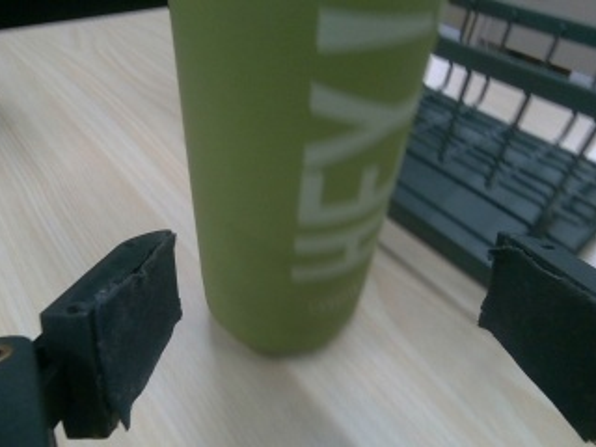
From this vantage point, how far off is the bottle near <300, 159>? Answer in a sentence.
The estimated depth of the bottle near <300, 159> from the camera is 10.3 centimetres.
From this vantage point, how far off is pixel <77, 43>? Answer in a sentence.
The estimated depth of pixel <77, 43> from the camera is 39.7 centimetres.
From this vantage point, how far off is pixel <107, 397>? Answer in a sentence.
The estimated depth of pixel <107, 397> from the camera is 6.7 centimetres.
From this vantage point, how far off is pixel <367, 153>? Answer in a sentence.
The estimated depth of pixel <367, 153> from the camera is 10.7 centimetres.
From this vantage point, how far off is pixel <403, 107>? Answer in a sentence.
The estimated depth of pixel <403, 107> from the camera is 10.5 centimetres.
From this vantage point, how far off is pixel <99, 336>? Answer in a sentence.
The estimated depth of pixel <99, 336> from the camera is 6.4 centimetres.
